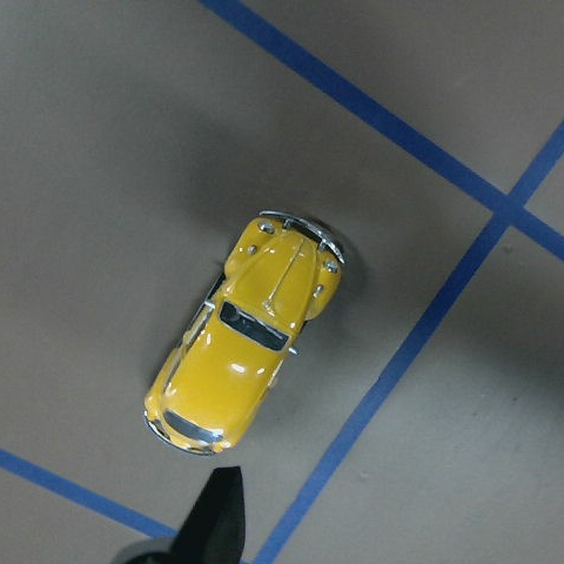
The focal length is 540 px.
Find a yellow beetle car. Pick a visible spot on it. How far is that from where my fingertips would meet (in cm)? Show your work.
Where the fingertips would meet: pixel (404, 479), depth ≈ 16.0 cm
Yellow beetle car: pixel (280, 279), depth ≈ 23.3 cm
Ahead = object depth - fingertip depth = 23.3 - 16.0 = 7.3 cm
Right of the fingertips ≈ -4.8 cm
Down from the fingertips ≈ -6.0 cm
Total distance = √(ahead² + right² + down²) = √(7.3² + (-4.8)² + (-6.0)²) = 10.6 cm
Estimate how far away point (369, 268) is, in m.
0.26
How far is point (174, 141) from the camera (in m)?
0.24
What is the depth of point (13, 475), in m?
0.27
